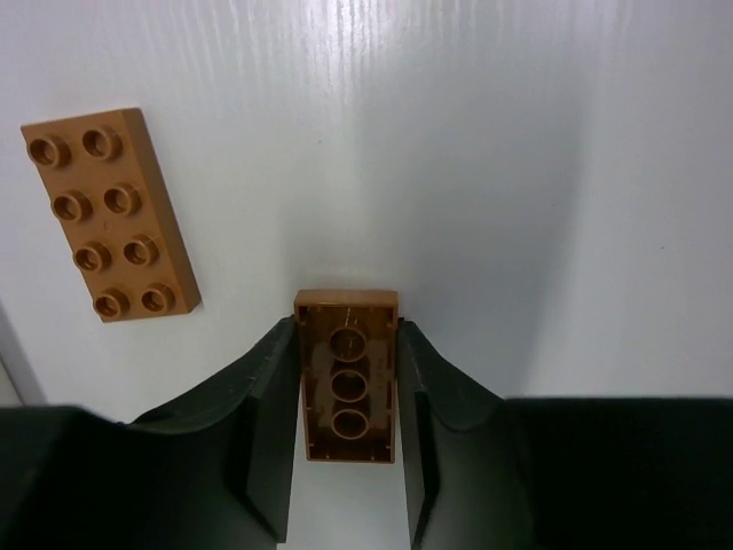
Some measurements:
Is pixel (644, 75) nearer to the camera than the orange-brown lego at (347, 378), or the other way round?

pixel (644, 75)

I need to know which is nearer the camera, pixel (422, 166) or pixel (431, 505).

pixel (431, 505)

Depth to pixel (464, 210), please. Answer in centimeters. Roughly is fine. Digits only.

13

